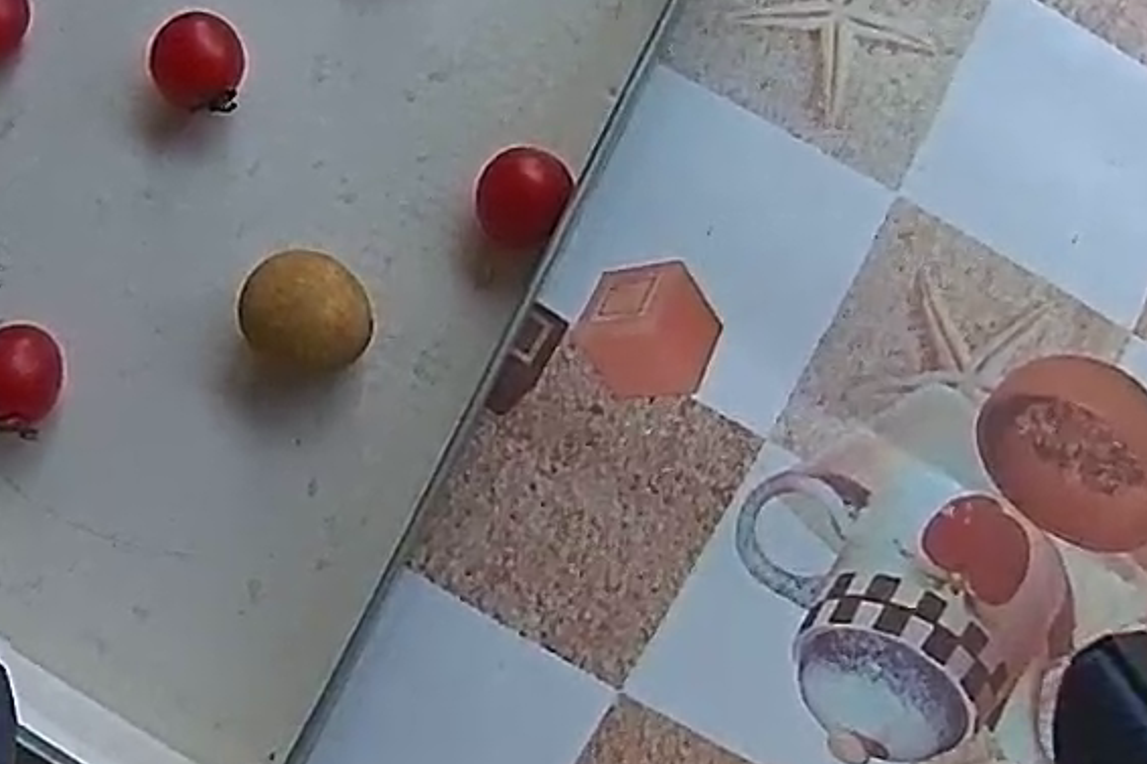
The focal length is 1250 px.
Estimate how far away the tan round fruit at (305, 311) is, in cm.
26.3
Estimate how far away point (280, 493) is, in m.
0.268
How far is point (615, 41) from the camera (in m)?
0.284
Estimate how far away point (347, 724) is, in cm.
26.3
